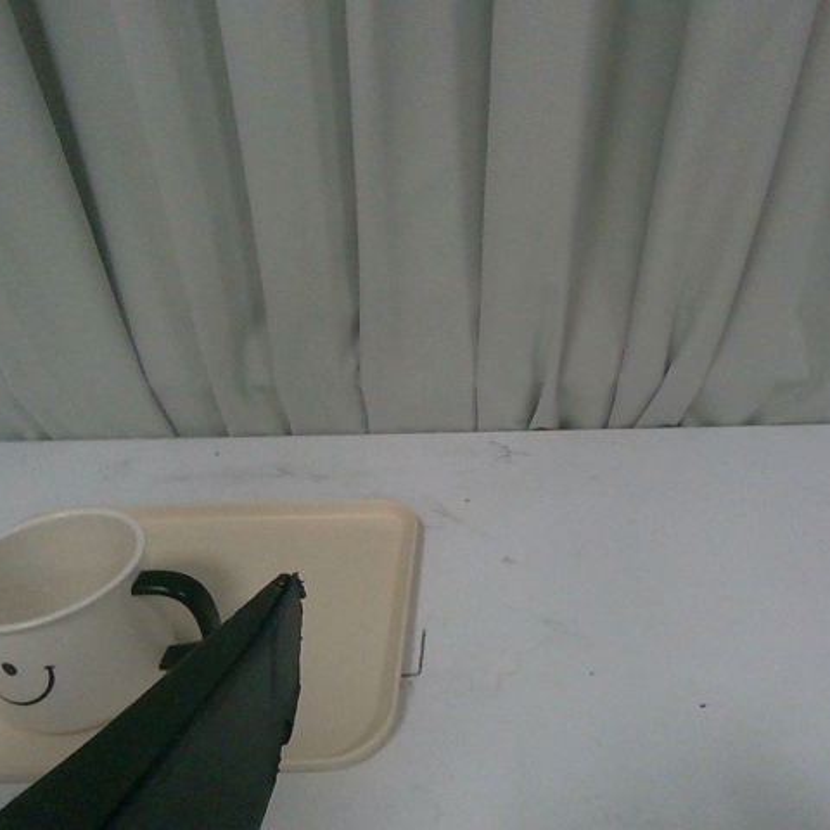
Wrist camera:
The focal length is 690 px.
**The plate seen at (351, 625) - up or down from the tool axis in the wrist image?**
Down.

**How far to go forward till I'm level with the plate seen at (351, 625)? Measure in mm. No need to be exact.**
246 millimetres.

**The plate seen at (351, 625), left of the hand or right of it?**
Left.

